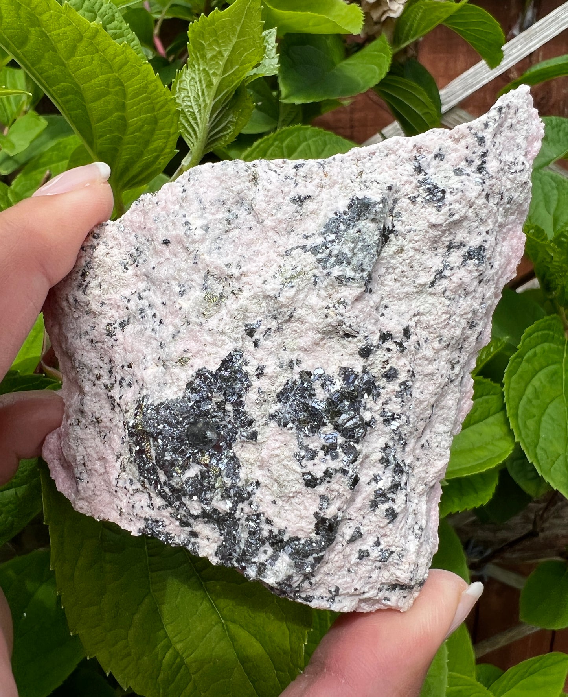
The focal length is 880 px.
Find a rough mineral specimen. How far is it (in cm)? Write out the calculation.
Pixel: (291, 354)
Opposite edges: (123, 526), (529, 95)
Apparent size = sqrt((529 - 123)**2 + (526 - 95)**2) = 592 px
Actual size ~ 10.6 cm
Distance from the camera = focal length * actual size / apparent size = 880 * 10.6 / 592 = 15.8 cm
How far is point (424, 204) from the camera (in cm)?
15.6
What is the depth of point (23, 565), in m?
0.217
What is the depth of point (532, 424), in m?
0.213
